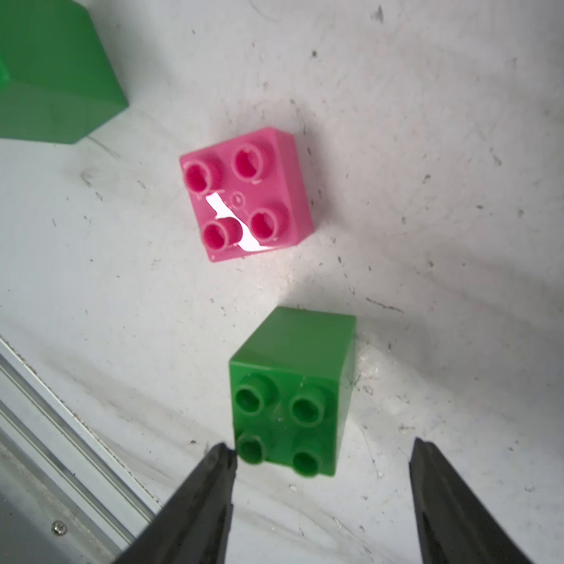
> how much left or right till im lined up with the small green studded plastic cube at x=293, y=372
Left: 0.9 centimeters
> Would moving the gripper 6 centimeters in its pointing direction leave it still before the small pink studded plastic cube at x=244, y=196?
Nope
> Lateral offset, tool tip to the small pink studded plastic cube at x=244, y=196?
Left: 2.4 centimeters
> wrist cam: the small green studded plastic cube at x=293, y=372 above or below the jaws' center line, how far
Up: 2.9 centimeters
